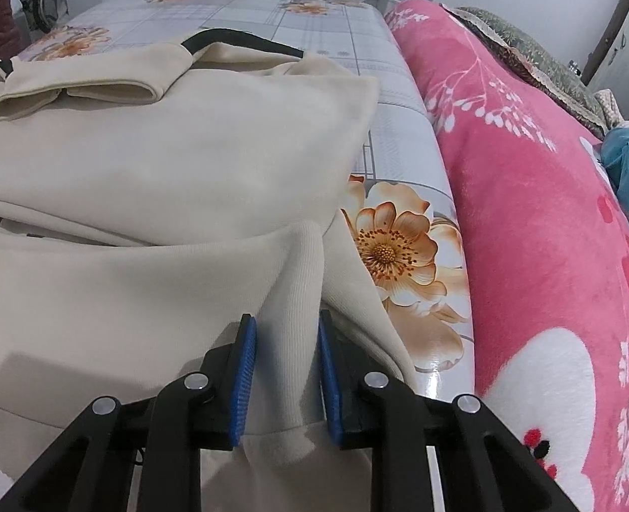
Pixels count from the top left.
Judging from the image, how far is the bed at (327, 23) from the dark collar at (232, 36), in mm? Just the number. 232
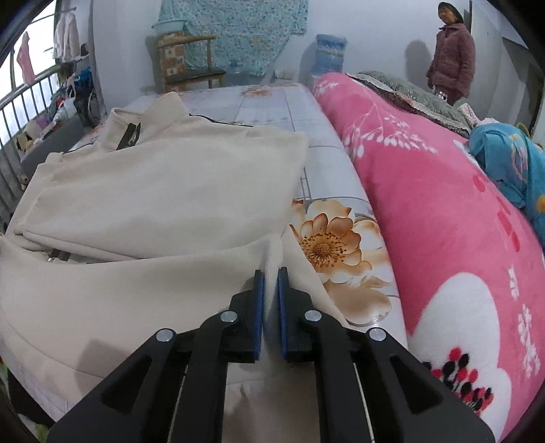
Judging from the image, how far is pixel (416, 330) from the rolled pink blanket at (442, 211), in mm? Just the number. 121
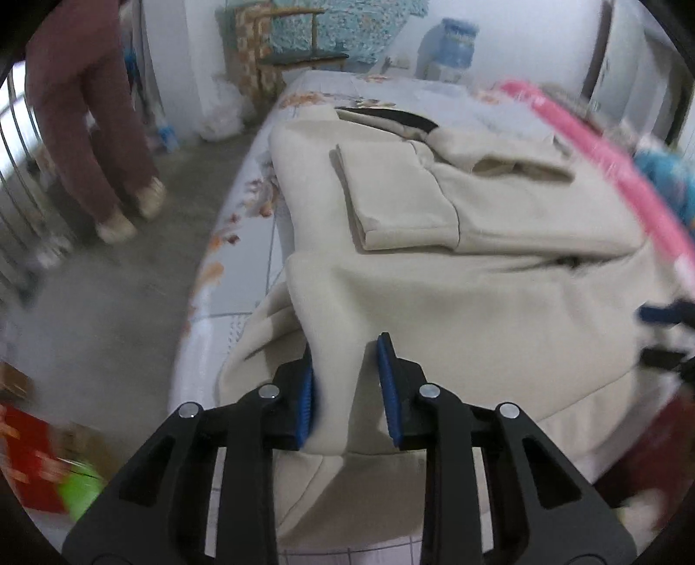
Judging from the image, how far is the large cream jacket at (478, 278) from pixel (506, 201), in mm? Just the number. 87
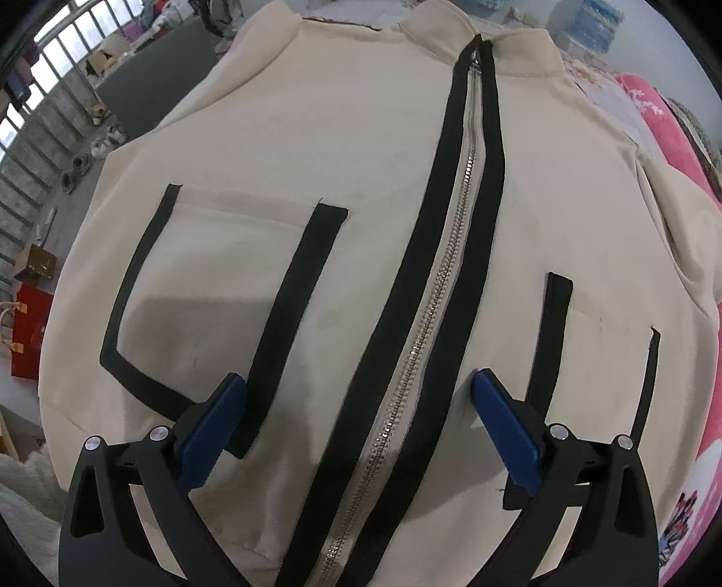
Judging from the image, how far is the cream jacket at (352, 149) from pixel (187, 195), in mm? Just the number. 111
